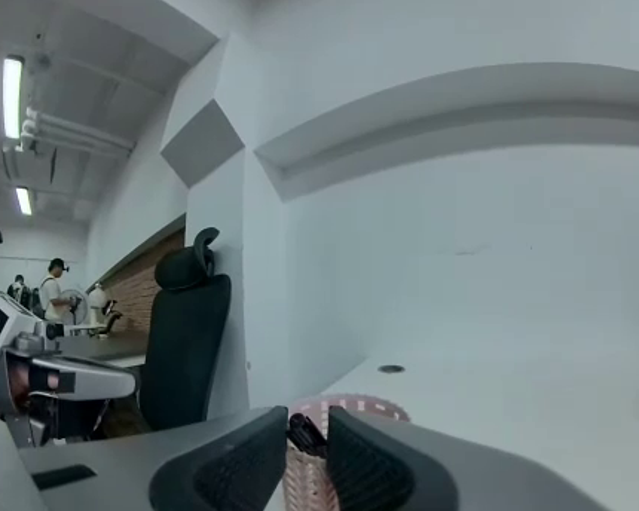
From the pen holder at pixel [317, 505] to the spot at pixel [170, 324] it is 71 cm.
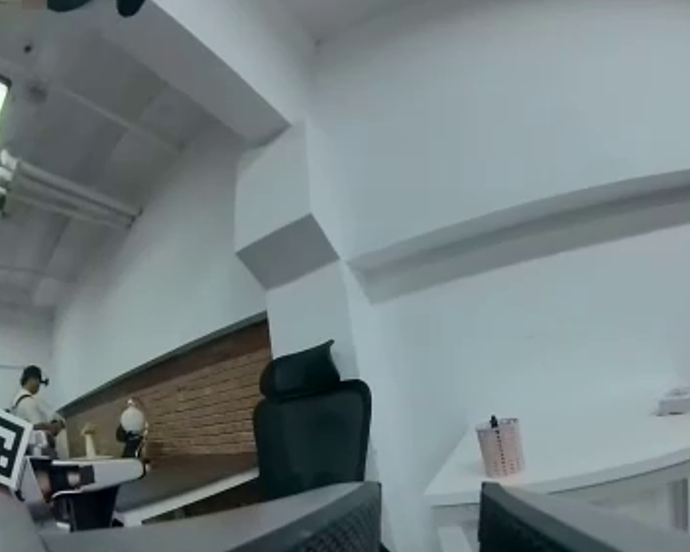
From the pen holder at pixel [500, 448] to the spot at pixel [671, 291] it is 94 cm.
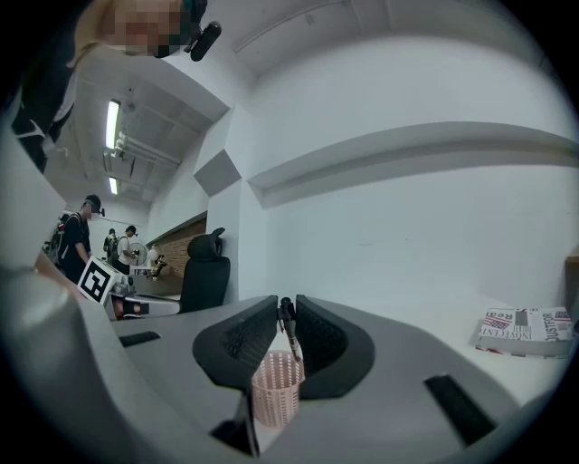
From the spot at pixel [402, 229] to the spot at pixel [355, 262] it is 25 cm.
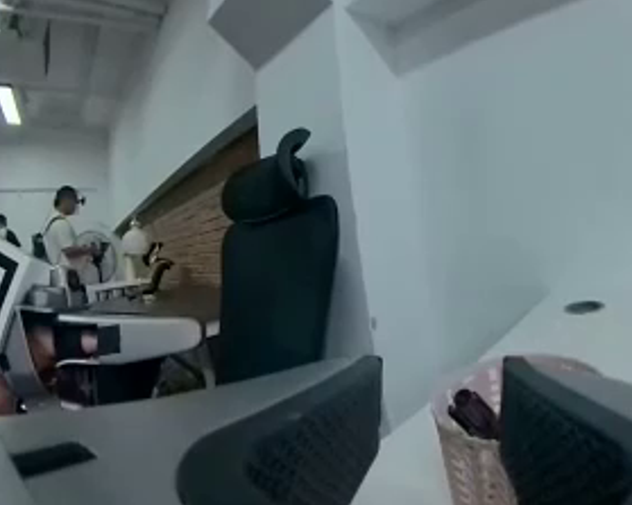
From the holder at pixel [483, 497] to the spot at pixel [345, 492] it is 7 cm.
